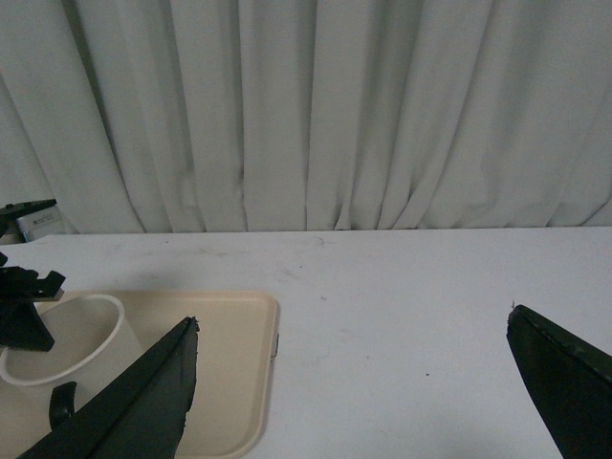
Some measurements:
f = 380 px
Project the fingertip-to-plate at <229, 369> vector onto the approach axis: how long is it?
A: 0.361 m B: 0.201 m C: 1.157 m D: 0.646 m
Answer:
B: 0.201 m
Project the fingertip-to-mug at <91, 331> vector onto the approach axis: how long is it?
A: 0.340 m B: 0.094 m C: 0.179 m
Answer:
C: 0.179 m
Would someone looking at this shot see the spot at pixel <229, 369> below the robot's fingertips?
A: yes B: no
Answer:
A: yes
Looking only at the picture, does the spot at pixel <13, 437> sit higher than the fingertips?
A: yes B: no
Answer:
B: no
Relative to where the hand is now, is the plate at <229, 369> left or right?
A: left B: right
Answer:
A: left
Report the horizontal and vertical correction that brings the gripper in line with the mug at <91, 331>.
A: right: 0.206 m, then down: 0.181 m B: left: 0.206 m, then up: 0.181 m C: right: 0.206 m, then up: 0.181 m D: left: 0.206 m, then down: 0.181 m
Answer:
D: left: 0.206 m, then down: 0.181 m
